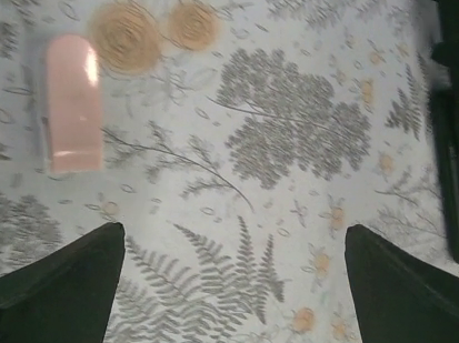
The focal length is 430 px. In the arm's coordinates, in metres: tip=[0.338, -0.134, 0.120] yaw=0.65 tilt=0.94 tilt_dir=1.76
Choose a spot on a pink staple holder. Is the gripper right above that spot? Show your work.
Pink staple holder: pixel (73, 68)
Spot straight below the gripper: (132, 198)
Offset right in the picture ≈ -0.038 m
Offset up in the picture ≈ 0.063 m
Picture right, in the arm's axes = (cos(yaw), sin(yaw)) = (cos(0.65), sin(0.65)) = (0.796, 0.605)
Picture up, in the arm's axes = (-sin(yaw), cos(yaw)) = (-0.605, 0.796)
Move = offset right × picture right + offset up × picture up = -0.038 × (0.796, 0.605) + 0.063 × (-0.605, 0.796) = (-0.068, 0.027) m
Goal = tip + move = (0.338, -0.134) + (-0.068, 0.027) = (0.270, -0.107) m
Distance to move = √((-0.068)² + 0.027²) = 0.073 m
Lined up (within 0.02 m)? 0.073 ≥ 0.02, so no
